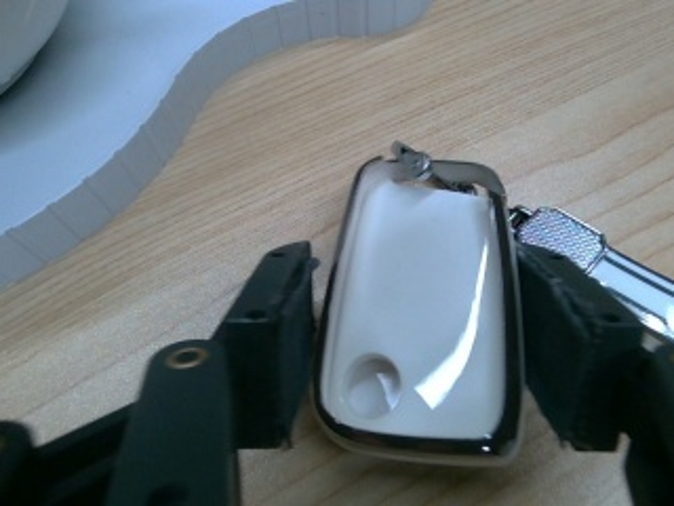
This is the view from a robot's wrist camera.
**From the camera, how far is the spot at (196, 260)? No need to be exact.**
0.12 meters.

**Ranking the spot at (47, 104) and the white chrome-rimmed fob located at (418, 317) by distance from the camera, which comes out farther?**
The spot at (47, 104).

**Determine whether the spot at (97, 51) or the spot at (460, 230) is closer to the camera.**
The spot at (460, 230).

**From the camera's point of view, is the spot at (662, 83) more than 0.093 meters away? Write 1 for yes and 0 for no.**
1

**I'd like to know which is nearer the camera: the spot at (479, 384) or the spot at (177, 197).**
The spot at (479, 384).

